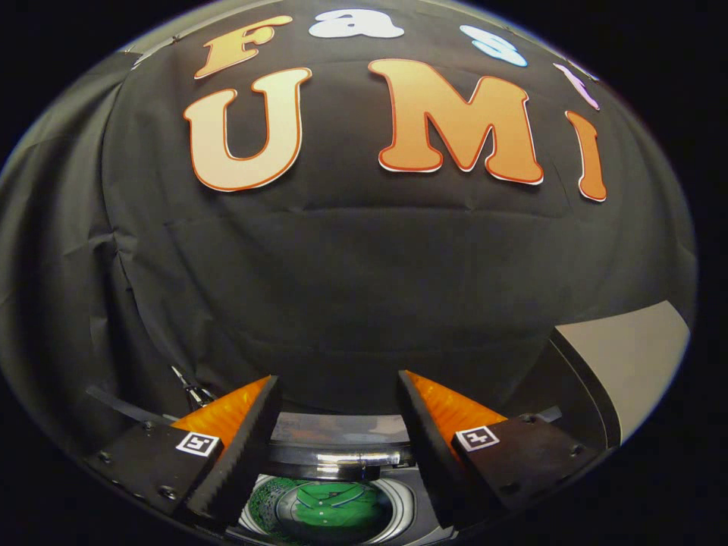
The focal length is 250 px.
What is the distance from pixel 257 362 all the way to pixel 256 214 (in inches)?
19.40

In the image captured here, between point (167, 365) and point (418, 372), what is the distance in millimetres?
790

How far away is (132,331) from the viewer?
1.499ft

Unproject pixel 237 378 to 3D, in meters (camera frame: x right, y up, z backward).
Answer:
(-0.423, -0.411, -0.697)

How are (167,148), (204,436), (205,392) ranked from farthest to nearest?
(205,392) > (167,148) > (204,436)

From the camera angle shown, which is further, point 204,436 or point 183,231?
point 183,231

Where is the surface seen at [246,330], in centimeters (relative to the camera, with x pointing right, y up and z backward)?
(-31.8, -17.9, -61.0)

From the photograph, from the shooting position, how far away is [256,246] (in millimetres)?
513

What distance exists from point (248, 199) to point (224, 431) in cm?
51.0

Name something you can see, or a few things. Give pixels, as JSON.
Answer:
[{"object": "washing machine", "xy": [423, 505]}]

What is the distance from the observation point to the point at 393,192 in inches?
17.79

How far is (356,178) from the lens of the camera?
1.453 ft

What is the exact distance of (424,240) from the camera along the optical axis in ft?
1.606

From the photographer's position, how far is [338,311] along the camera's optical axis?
561 millimetres

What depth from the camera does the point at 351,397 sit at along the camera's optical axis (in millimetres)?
680

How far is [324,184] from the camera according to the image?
17.73 inches

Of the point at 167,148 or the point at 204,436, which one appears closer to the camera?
the point at 204,436

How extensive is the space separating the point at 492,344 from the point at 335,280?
46.7 centimetres
